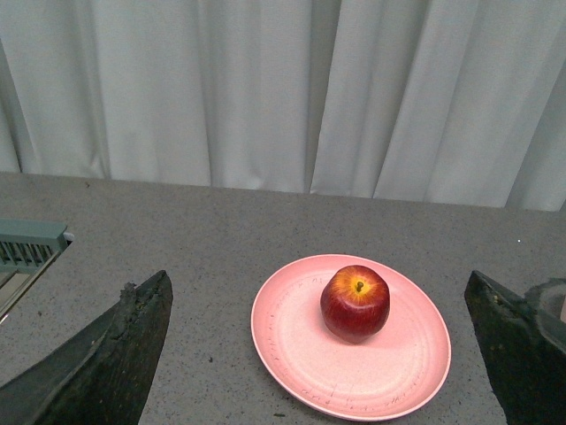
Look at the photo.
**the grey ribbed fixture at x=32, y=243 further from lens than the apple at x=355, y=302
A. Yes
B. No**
A. Yes

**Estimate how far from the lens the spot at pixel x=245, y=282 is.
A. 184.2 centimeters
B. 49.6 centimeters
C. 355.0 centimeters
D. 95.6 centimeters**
B. 49.6 centimeters

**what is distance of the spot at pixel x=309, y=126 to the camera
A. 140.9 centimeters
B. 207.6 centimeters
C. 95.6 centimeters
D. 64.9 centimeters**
D. 64.9 centimeters

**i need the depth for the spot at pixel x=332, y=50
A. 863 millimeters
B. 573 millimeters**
B. 573 millimeters

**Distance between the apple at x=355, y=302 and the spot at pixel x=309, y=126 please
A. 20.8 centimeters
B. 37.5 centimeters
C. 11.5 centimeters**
B. 37.5 centimeters

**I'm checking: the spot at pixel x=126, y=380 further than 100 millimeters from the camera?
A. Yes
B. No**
B. No

